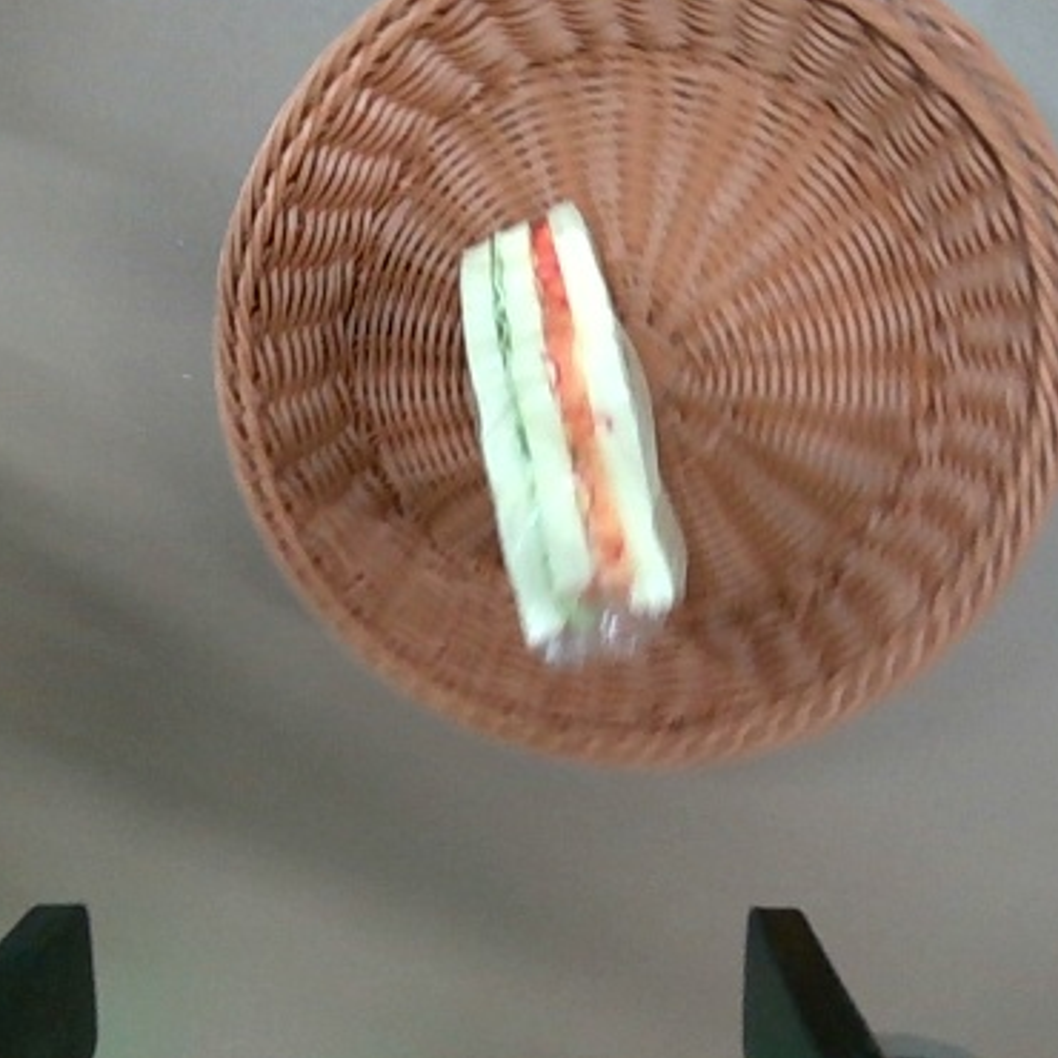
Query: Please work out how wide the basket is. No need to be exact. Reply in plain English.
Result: The true width of the basket is 289 mm.
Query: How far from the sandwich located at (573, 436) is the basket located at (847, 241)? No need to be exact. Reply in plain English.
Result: Going straight from the basket to the sandwich covers 129 mm.
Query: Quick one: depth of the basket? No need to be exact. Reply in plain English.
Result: In camera coordinates, the basket has a depth of 389 mm.
